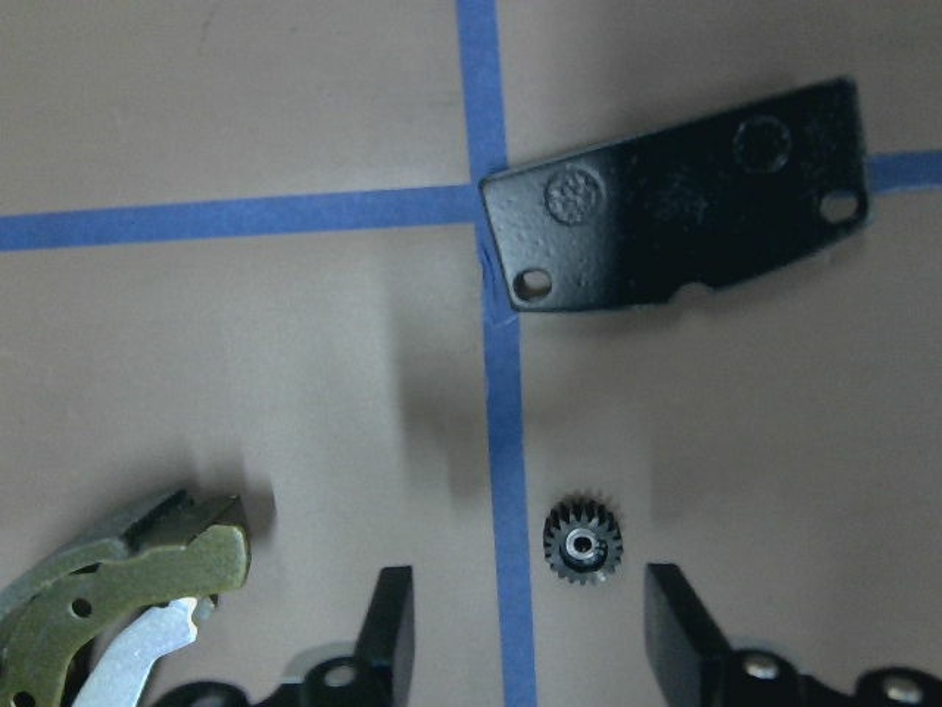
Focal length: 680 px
The distance between the lens and the small black toothed bearing gear at (583, 545) is 19 centimeters.
